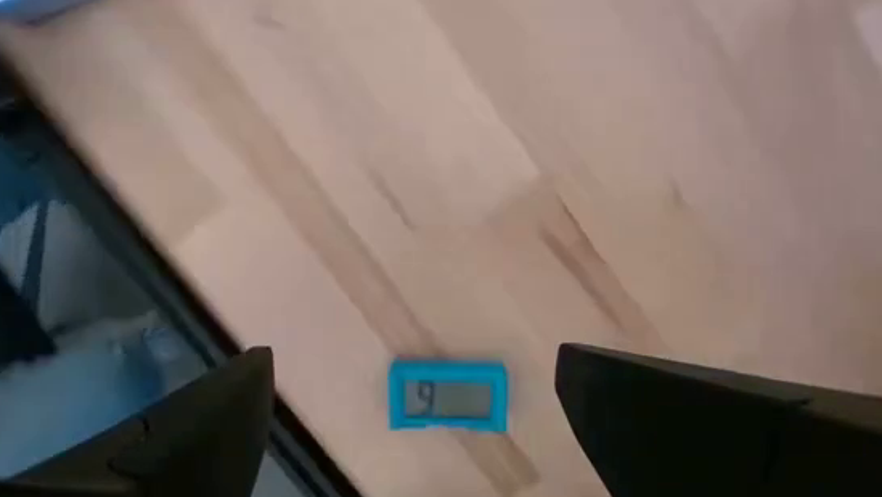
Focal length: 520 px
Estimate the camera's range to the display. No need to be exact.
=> ~28 centimetres.
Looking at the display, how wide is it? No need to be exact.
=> ~4 centimetres.
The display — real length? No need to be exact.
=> ~6 centimetres.
